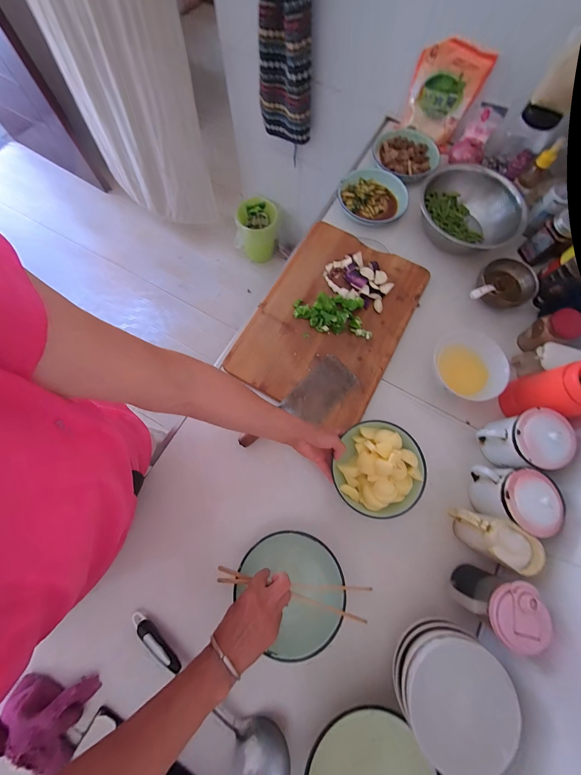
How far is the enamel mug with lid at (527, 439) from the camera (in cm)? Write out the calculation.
Edge pixels: (477, 439), (577, 440)
Real span ≈ 19.0 cm
Apparent span = √((577 − 477)² + (440 − 439)²) = 100 px
Focal length ≈ 280 px
Depth = focal length × real span ÷ apparent span = 280 × 19.0 ÷ 100 = 53.2 cm
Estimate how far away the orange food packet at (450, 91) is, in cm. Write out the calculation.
Edge pixels: (468, 41), (417, 130)
Real span ≈ 27.9 cm
Apparent span = √((468 − 417)² + (130 − 41)²) = 103 px
Depth = focal length × real span ÷ apparent span = 280 × 27.9 ÷ 103 = 75.8 cm
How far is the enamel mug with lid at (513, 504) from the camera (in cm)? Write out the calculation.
Edge pixels: (470, 475), (565, 516)
Real span ≈ 18.5 cm
Apparent span = √((565 − 470)² + (516 − 475)²) = 103 px
Depth = focal length × real span ÷ apparent span = 280 × 18.5 ÷ 103 = 50.3 cm
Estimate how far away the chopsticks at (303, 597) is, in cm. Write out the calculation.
Edge pixels: (218, 568), (371, 591)
Real span ≈ 24.9 cm
Apparent span = √((371 − 218)² + (591 − 568)²) = 155 px
Depth = focal length × real span ÷ apparent span = 280 × 24.9 ÷ 155 = 45.0 cm
